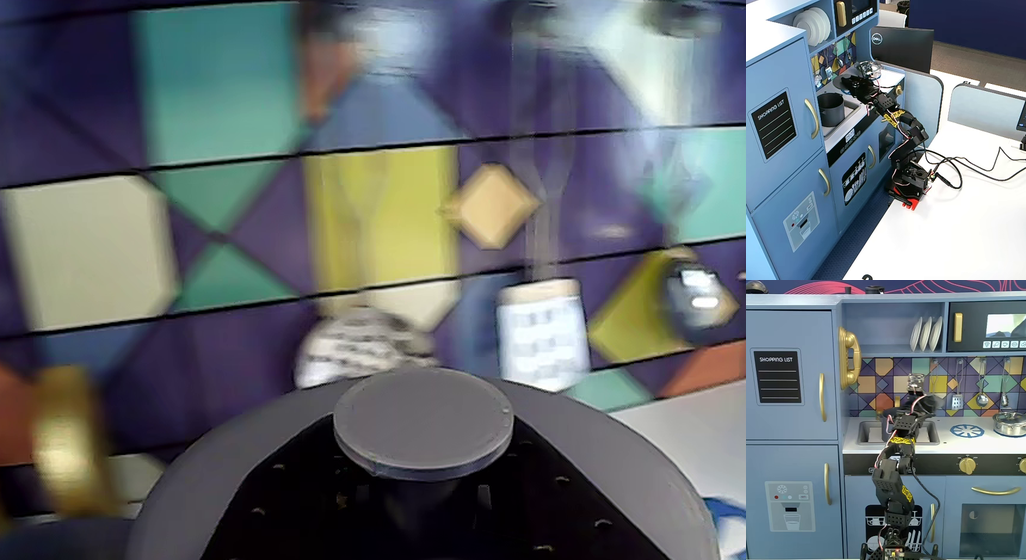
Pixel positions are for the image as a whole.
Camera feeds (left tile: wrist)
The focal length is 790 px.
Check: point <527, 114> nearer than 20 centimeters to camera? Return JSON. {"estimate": false}
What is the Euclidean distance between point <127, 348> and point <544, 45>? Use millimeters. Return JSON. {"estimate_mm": 204}
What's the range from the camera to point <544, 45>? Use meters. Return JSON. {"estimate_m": 0.306}
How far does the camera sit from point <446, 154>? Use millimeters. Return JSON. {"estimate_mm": 313}
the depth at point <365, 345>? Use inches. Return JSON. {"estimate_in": 12.4}
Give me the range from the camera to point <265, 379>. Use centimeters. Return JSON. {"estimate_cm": 32.5}
